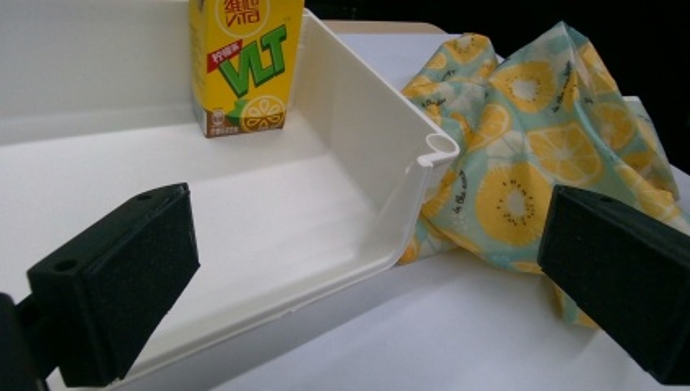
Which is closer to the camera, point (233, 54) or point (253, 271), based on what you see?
point (253, 271)

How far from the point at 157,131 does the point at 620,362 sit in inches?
13.77

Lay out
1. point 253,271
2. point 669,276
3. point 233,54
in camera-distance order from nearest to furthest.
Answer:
point 669,276
point 253,271
point 233,54

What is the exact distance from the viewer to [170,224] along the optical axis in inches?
2.98

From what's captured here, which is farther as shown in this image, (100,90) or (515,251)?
(100,90)

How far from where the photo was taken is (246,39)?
0.228 m

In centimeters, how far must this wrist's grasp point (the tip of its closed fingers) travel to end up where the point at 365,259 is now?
10.5

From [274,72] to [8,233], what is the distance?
7.01 inches

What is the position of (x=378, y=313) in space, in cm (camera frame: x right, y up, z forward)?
(1.9, -6.7, 20.2)

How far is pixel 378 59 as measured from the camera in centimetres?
45.5

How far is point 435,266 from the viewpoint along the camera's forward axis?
0.776 feet

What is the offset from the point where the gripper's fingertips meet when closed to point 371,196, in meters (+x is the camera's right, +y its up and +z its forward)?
(0.009, 0.002, 0.140)

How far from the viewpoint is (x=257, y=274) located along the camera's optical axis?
0.200m

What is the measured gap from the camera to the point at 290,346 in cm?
17.7

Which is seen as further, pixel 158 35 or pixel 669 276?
pixel 158 35

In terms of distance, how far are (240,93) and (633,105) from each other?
0.360 metres

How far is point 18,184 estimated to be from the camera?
0.201m

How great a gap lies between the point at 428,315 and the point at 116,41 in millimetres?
268

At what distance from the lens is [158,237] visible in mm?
72

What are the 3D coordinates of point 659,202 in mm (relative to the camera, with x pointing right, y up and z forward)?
(165, -4, 184)

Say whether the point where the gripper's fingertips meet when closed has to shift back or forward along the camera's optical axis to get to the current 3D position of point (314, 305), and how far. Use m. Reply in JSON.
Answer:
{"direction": "forward", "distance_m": 0.084}

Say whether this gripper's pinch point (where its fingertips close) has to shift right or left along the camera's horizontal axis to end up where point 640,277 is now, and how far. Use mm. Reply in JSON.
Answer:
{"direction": "right", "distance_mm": 45}

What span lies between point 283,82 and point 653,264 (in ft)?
0.794

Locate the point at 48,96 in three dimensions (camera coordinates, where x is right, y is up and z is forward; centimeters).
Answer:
(-19.7, 6.5, 23.2)

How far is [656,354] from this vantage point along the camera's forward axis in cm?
6.4

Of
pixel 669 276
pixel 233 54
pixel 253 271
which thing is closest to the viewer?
pixel 669 276

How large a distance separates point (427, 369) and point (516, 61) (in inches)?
8.73
